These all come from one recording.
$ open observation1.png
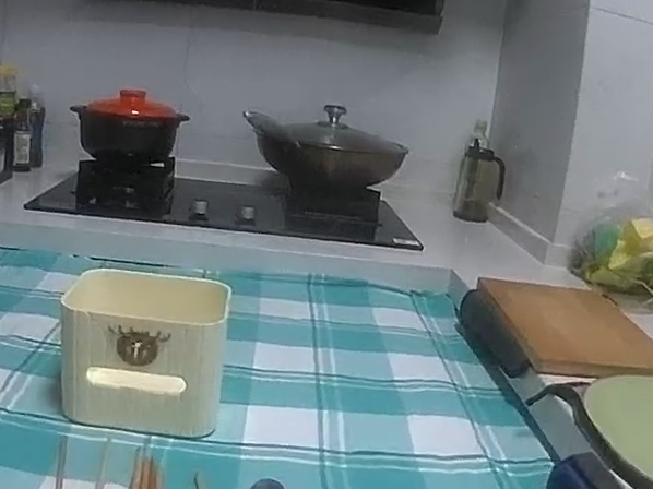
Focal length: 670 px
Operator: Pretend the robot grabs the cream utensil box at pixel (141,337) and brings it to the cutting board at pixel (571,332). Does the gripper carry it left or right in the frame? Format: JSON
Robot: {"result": "right"}
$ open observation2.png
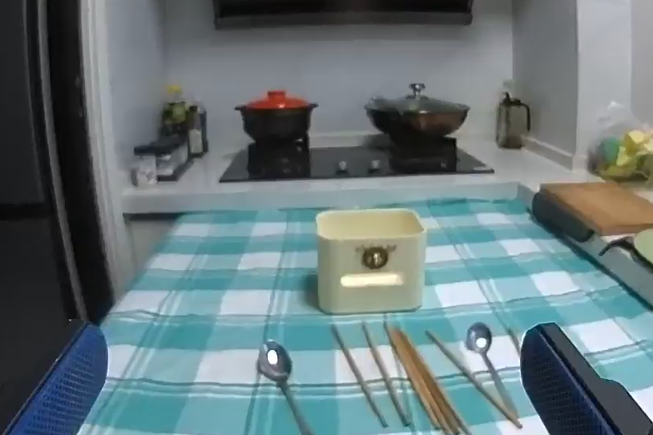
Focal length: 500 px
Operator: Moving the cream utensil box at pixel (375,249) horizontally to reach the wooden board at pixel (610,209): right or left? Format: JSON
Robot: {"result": "right"}
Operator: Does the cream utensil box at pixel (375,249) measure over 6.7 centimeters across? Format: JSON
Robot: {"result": true}
